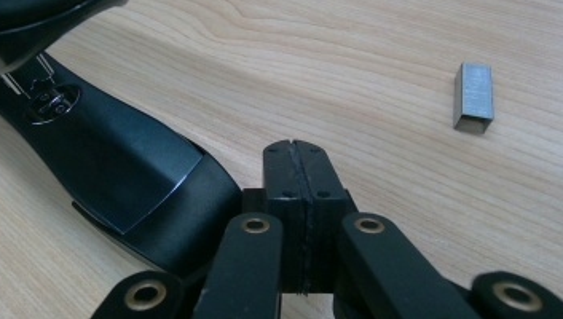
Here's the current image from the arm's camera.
Which is nearer to us in this shot, the spot at pixel <254, 42> or the small grey staple block near <472, 96>? Tell me briefly.
Answer: Closer: the small grey staple block near <472, 96>
By what amount is the spot at pixel <401, 80> deeper than the spot at pixel <487, 196>? Measure in centimetres. Tell me briefly.
Answer: Close to 3.9 cm.
distance from camera to the spot at pixel <506, 128>? Measure in centimetres. Tell me briefly.
Answer: Around 15.8 cm.
Looking at this photo, what's the depth of the spot at pixel <471, 61>? Measure in centimetres. Tell me briefly.
Answer: 18.4 cm, roughly.
From the camera's point of view, is the spot at pixel <482, 238> more than 20 cm away? Yes or no?
Answer: no
At what distance from the camera does the spot at pixel <236, 134> appear? Measure in centimetres. Tell me briefly.
Answer: It's about 16.3 cm away.
What is the distance between the small grey staple block near <472, 96> and the spot at pixel <471, 61>, measured point to point? Measure in centimetres. Tell me briefly.
Answer: I'd say 3.8 cm.
